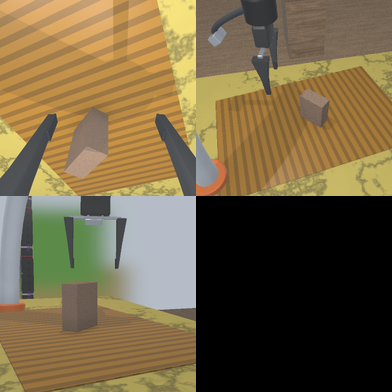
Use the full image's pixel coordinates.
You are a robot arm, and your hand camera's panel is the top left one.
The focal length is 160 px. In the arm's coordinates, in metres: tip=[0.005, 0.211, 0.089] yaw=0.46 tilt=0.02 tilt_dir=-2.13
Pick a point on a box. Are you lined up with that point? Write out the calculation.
Box: at (88, 144)
Going straight down, the gripper lands at: (107, 69)
Offset right in the picture: about -0.026 m
Offset up in the picture: about -0.080 m
Picture right, in the arm's axes = (cos(yaw), sin(yaw)) = (cos(0.46), sin(0.46)) = (0.896, 0.444)
Picture up, in the arm's axes = (-sin(yaw), cos(yaw)) = (-0.444, 0.896)
Move = offset right * picture right + offset up * picture up = -0.026 * (0.896, 0.444) + (-0.080) * (-0.444, 0.896) = (0.012, -0.083) m
New position = tip + move = (0.005, 0.211) + (0.012, -0.083) = (0.017, 0.128) m
Length of the move = sqrt(0.012^2 + (-0.083)^2) = 0.084 m
Lined up (within 0.02 m)? 0.084 >= 0.02, so no
